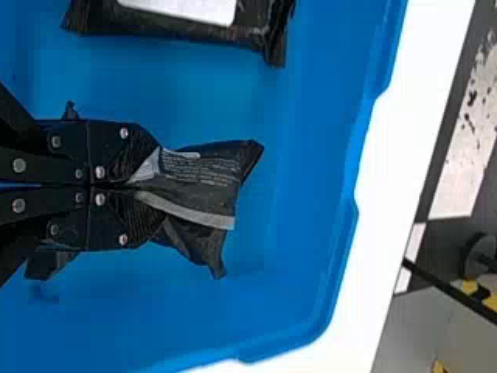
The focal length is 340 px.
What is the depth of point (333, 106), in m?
0.244
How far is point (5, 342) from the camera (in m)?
0.187
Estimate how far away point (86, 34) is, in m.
0.186
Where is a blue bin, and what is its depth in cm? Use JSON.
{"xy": [134, 313], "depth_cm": 24.3}
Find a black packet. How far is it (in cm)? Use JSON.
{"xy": [97, 17], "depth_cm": 17.8}
